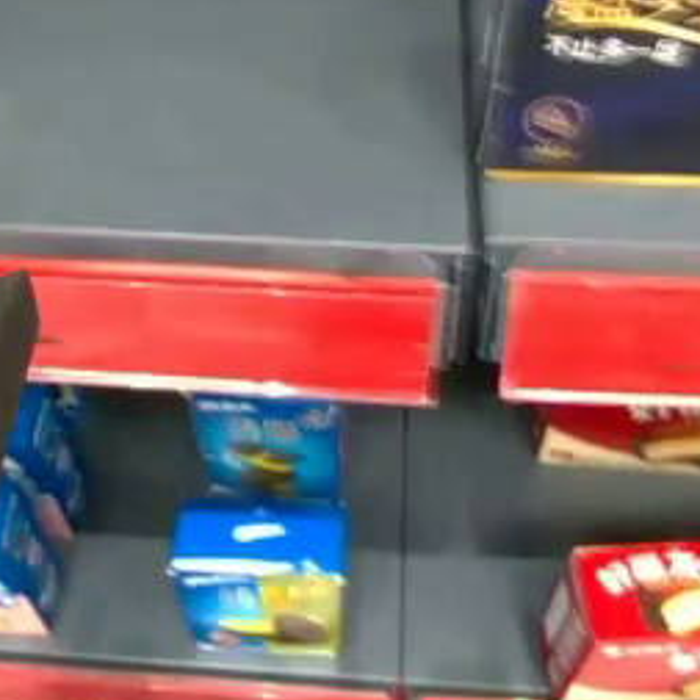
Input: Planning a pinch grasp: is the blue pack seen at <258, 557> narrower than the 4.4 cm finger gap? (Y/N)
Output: N
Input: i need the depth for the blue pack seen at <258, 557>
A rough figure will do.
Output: 46 cm
